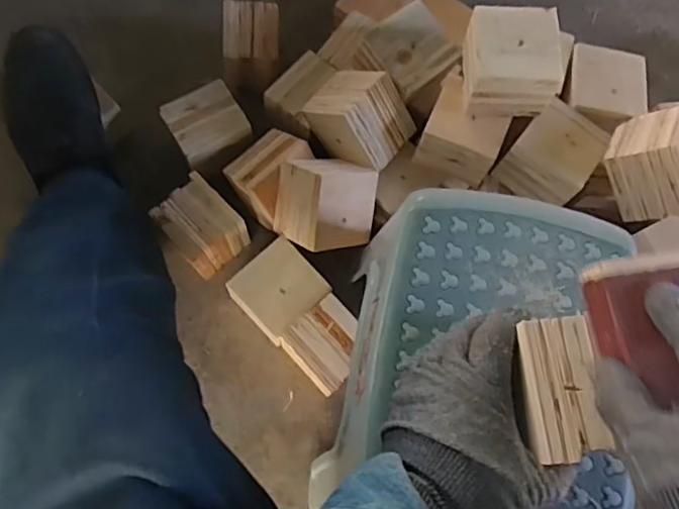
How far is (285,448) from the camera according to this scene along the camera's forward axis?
0.730 m

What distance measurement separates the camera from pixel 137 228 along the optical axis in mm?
732

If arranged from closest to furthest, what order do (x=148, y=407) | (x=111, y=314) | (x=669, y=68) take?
1. (x=148, y=407)
2. (x=111, y=314)
3. (x=669, y=68)

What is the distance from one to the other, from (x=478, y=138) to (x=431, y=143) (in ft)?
0.184

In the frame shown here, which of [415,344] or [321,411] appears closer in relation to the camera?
[415,344]

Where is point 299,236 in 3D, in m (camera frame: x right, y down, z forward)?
(-0.050, -0.022, 0.724)

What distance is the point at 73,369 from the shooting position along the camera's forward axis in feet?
1.064

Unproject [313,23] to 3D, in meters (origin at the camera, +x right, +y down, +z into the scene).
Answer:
(-0.044, -0.396, 1.000)

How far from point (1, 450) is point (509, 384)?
0.987ft

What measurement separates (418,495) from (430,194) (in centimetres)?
27.7

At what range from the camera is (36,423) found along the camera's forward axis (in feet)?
0.990

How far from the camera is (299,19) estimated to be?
994mm

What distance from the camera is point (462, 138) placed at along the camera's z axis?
70.2cm

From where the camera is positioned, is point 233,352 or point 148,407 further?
point 233,352

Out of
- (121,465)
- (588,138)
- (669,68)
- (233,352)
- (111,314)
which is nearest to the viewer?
(121,465)

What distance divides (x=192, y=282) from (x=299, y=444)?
26.0cm

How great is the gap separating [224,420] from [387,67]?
0.494 meters

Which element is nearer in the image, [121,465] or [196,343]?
[121,465]

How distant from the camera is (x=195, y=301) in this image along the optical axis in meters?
0.789

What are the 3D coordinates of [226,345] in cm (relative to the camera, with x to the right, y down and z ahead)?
(-15.1, 12.2, 77.9)

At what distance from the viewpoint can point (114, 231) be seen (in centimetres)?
70.0

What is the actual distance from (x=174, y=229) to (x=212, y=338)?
15.6 cm

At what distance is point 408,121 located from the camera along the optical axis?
747 millimetres
